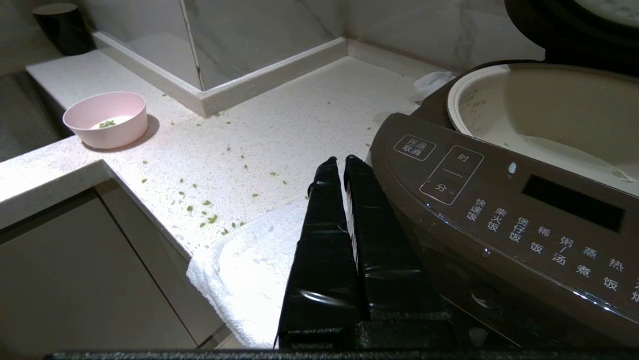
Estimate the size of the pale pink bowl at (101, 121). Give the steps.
Physical span ≈ 12.0 cm
Edge pixels: (66, 125), (146, 116)
Span in pixels = √((146 − 66)² + (125 − 116)²) = 81 px
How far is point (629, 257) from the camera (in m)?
0.13
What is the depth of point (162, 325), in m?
0.81
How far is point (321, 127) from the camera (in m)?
0.56
